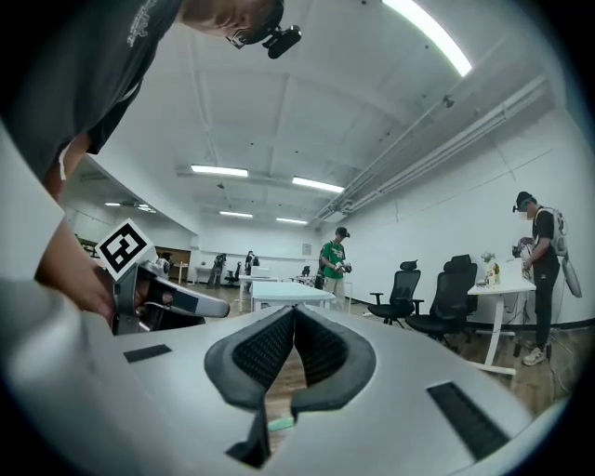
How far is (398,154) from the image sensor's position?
2.430 metres

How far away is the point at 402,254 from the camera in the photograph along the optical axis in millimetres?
2650

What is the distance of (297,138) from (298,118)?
484mm

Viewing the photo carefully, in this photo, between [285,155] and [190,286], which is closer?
[285,155]

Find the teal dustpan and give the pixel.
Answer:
(282, 422)

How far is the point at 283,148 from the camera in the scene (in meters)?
2.979

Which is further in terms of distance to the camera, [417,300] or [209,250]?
[209,250]

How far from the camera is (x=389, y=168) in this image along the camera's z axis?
2892 millimetres

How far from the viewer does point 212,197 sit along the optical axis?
4784 mm

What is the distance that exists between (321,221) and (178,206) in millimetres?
5676

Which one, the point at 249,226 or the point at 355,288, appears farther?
the point at 249,226

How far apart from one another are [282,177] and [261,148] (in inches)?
44.70

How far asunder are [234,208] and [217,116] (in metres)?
3.684

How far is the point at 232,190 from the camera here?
14.946ft

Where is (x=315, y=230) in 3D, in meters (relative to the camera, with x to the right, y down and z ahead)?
(0.971, -0.299, 6.715)

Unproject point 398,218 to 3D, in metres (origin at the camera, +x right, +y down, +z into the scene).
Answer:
(2.417, -0.408, 2.849)

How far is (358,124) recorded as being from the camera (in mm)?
2256

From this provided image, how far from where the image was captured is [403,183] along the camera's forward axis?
2.352m
